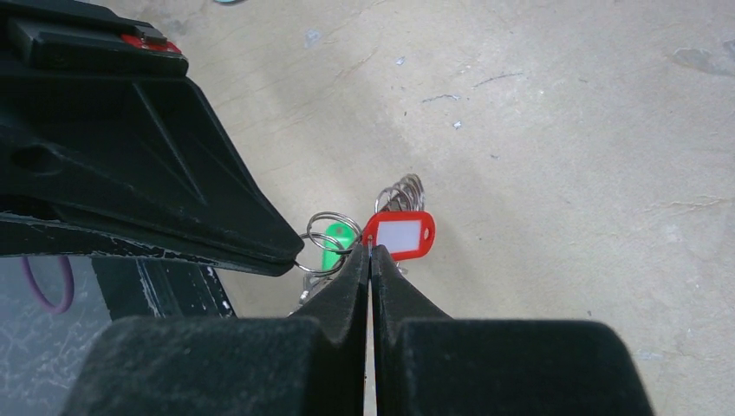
**i need the depth for the spot at column 548, row 237
Don't use digits.**
Twenty-five centimetres.

**Which is more close to camera, the spot at column 140, row 293 or the spot at column 564, row 76?**
The spot at column 564, row 76.

**From the camera, how far is the spot at column 318, row 230? Don't use digits.**
Thirty centimetres.

**How far into the scene is the spot at column 588, row 35, counting from the camera? Don't use digits.**
Twenty-six centimetres.

**The spot at column 564, row 76 to the spot at column 457, row 178, how far? Don't use digits.**
Ten centimetres.

**Find the distance between the spot at column 701, row 295 and the spot at column 588, row 35. Don't use digits.**
Eighteen centimetres.

**Along the viewing direction, how far away is the spot at column 701, row 295? Don't use digits.**
Twenty-two centimetres.

**What's the depth of the spot at column 457, row 178 in this frame? Don't use digits.**
Twenty-seven centimetres.

